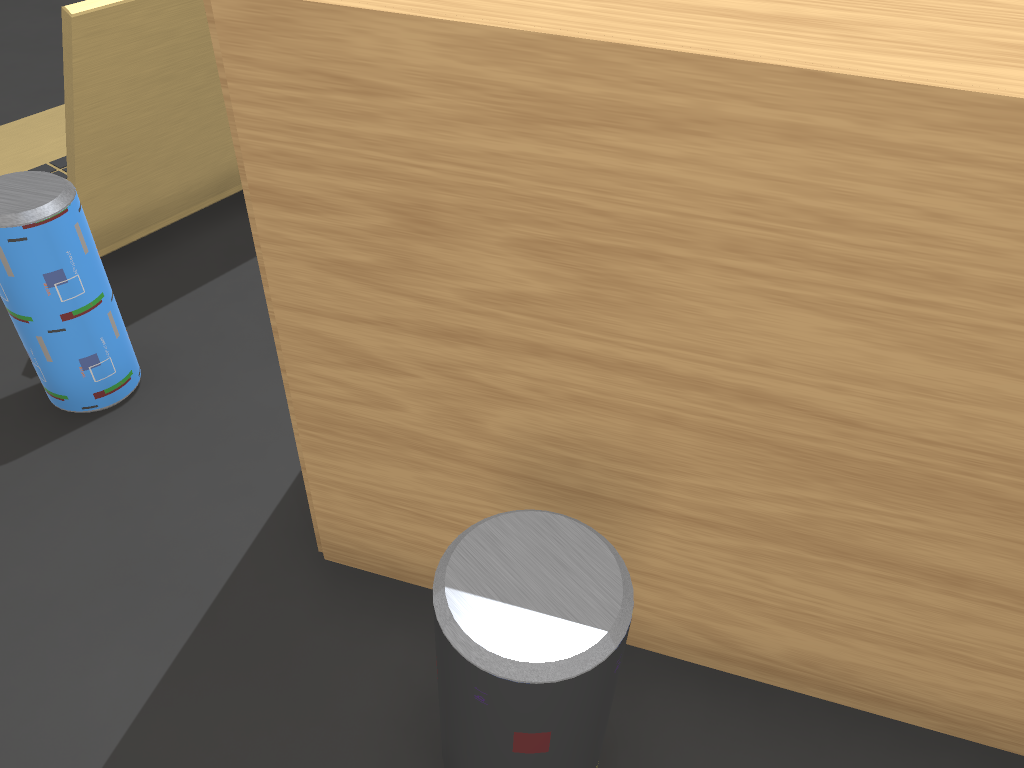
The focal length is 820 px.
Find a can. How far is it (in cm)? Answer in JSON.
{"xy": [528, 641], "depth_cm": 25.1}
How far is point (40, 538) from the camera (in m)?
0.422
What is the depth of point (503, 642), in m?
0.251
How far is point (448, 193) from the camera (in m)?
0.257
